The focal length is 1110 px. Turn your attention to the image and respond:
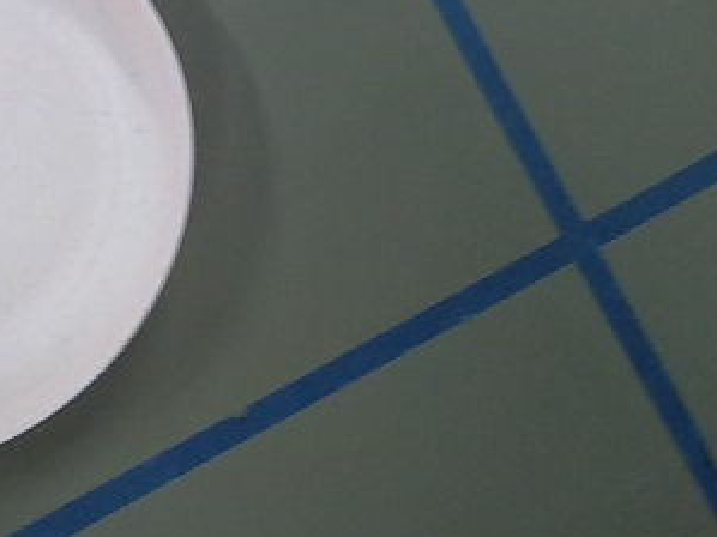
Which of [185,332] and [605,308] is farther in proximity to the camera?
[605,308]

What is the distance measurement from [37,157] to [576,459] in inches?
8.58

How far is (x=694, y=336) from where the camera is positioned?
423 millimetres

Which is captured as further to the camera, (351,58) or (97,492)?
(351,58)

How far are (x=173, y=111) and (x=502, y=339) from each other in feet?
0.467

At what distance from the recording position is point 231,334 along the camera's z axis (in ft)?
1.291

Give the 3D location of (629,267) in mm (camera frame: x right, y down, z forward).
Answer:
(97, -1, 421)

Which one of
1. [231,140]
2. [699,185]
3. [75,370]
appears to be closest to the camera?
[75,370]

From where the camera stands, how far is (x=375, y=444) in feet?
1.313

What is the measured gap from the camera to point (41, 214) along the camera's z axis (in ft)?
1.247

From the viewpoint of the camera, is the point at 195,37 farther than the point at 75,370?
Yes

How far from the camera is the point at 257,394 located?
0.394 meters

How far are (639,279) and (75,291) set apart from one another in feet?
0.664

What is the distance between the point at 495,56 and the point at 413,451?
0.483 ft

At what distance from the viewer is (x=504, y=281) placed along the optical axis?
41.3 cm

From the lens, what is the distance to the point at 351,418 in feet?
1.309

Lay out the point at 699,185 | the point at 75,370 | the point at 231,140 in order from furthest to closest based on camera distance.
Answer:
the point at 699,185
the point at 231,140
the point at 75,370

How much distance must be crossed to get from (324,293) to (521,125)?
0.316 ft

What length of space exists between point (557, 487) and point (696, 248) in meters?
0.101

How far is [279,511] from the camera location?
1.289 ft

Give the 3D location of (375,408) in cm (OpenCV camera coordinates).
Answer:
(0.5, 4.9, 40.1)

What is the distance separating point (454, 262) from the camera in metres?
0.410

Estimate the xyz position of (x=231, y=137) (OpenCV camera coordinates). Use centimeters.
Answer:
(-4.6, -4.7, 39.8)
